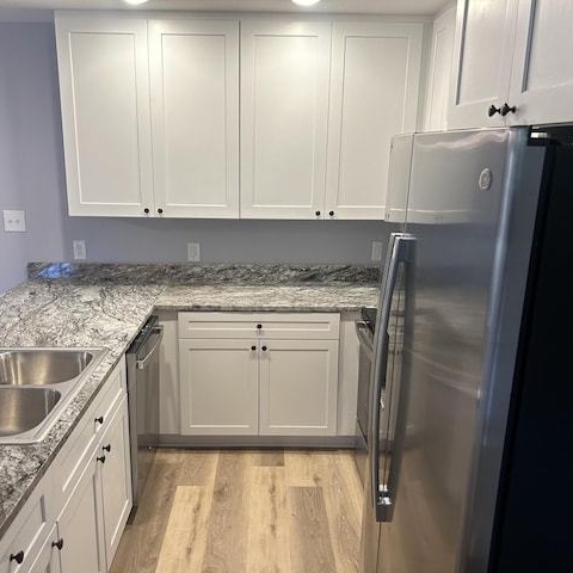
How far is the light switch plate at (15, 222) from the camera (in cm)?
316.0
